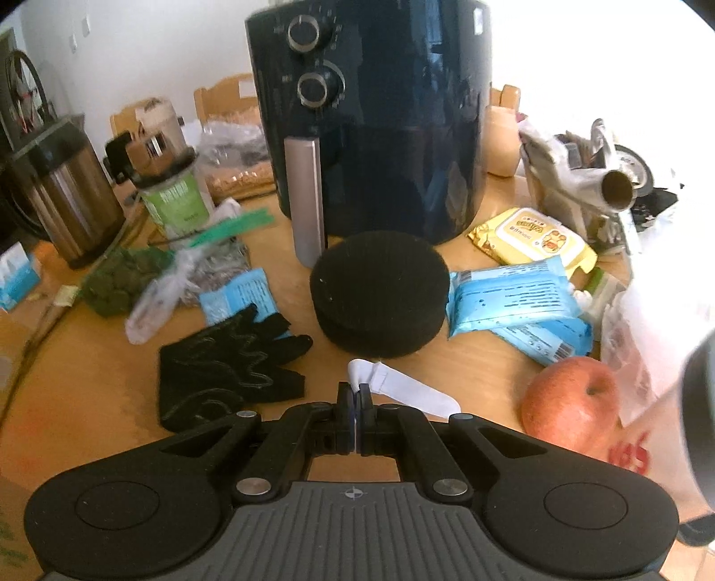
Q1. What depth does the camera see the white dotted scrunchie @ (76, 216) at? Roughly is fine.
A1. The camera can't see the white dotted scrunchie from here.

Q2. Range to the spot at (530, 517)? Roughly is fine.
A2. 4 cm.

Q3. The spot at (214, 335) is how far from the camera? Roughly is fine.
A3. 29 cm.

Q4. the apple @ (572, 402) vs the spot at (597, 141), which is further away
A4. The spot at (597, 141).

